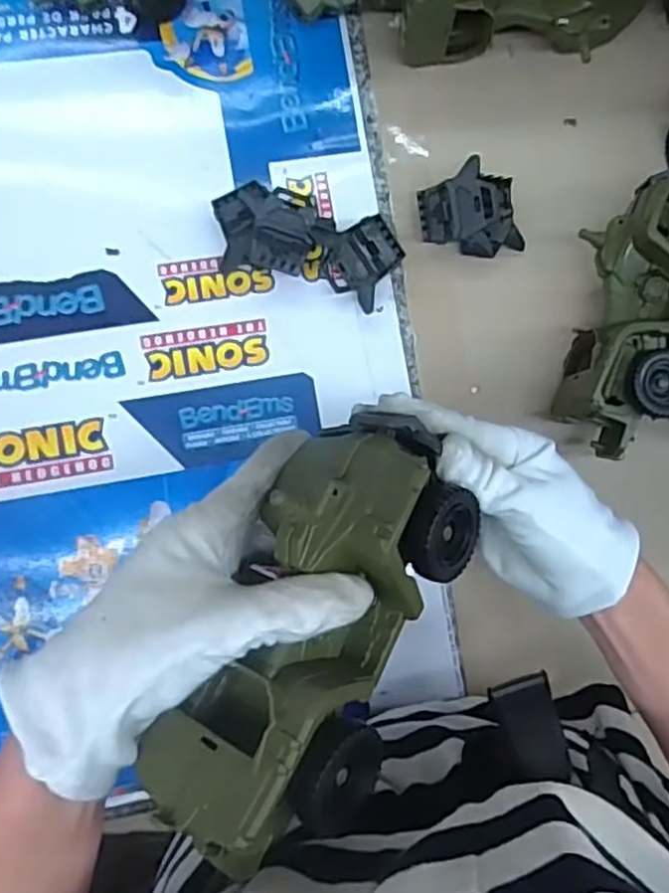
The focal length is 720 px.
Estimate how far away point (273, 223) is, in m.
0.490
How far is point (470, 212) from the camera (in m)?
0.503
